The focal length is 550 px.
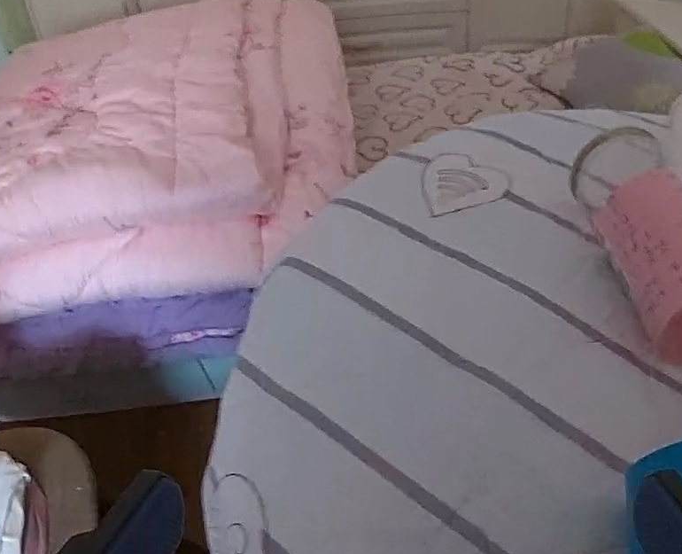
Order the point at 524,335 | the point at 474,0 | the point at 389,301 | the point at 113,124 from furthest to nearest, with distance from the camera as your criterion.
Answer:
1. the point at 474,0
2. the point at 113,124
3. the point at 389,301
4. the point at 524,335

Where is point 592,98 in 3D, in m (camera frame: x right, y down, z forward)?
(0.555, -0.413, 1.095)

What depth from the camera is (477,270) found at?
295 mm

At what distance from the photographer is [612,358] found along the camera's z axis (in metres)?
0.24

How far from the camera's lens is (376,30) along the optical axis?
1.76 meters

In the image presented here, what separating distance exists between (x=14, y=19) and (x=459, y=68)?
2723mm

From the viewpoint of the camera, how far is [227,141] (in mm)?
767

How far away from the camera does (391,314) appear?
0.28 metres

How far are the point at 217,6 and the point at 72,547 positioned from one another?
138.1 cm

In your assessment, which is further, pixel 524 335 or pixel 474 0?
pixel 474 0

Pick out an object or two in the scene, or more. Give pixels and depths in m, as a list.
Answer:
- desk (418, 408): 0.240 m

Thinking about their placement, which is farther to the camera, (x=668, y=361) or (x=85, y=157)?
(x=85, y=157)

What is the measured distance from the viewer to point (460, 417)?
9.21 inches

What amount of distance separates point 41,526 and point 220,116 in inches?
24.72

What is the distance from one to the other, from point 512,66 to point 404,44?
55.8 centimetres

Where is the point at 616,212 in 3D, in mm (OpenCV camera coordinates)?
(142, -36, 258)

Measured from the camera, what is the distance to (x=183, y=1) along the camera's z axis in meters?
1.64

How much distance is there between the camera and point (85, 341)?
841 millimetres
